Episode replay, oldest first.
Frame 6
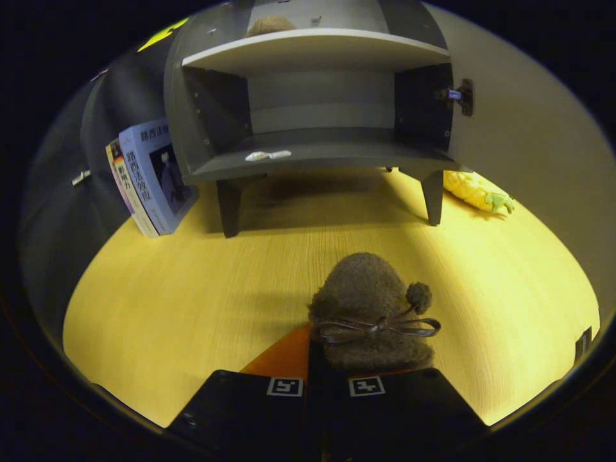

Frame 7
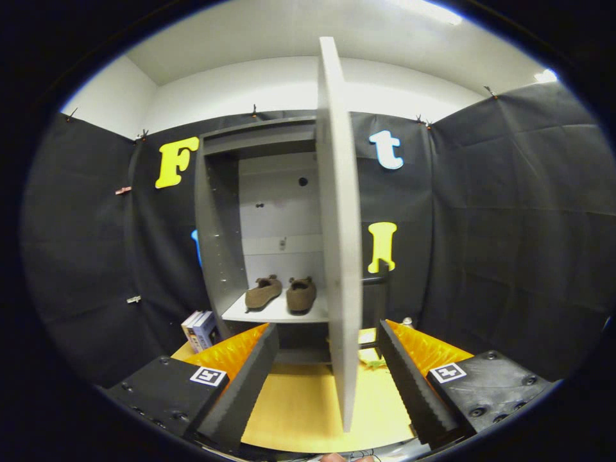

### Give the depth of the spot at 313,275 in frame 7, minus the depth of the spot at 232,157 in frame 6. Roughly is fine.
0.53 m

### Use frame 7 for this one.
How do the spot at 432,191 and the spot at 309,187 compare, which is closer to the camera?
the spot at 309,187

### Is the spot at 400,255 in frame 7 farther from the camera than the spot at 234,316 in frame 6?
yes

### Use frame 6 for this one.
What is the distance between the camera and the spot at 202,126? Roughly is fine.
0.25 m

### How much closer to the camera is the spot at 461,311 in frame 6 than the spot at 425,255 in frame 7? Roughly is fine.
0.89 m

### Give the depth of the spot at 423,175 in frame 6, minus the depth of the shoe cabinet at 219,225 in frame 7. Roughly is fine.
-0.38 m

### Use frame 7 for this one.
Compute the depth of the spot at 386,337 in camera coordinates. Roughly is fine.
0.12 m

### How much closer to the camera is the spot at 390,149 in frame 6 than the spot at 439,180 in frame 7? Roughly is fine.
0.74 m

